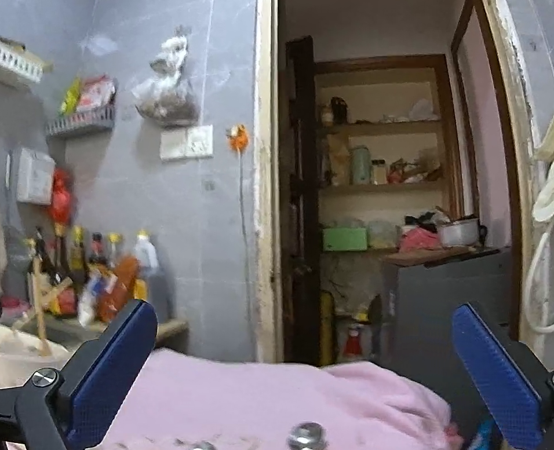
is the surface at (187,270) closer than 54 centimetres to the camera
Nope.
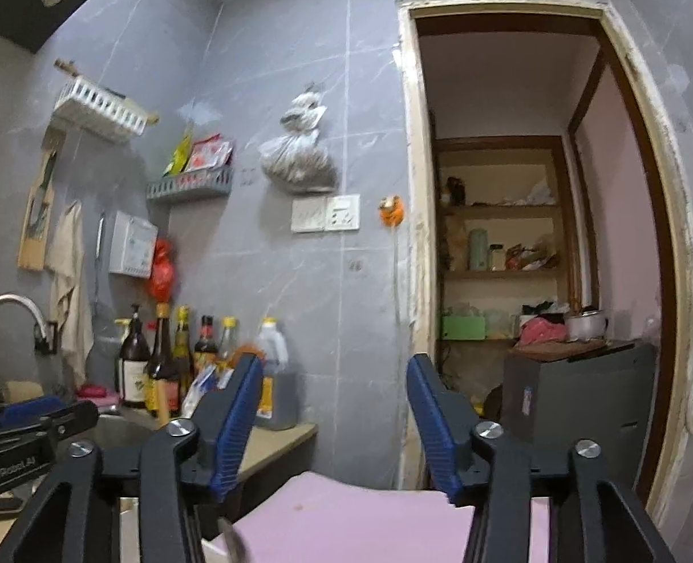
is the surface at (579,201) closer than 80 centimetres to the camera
Nope.
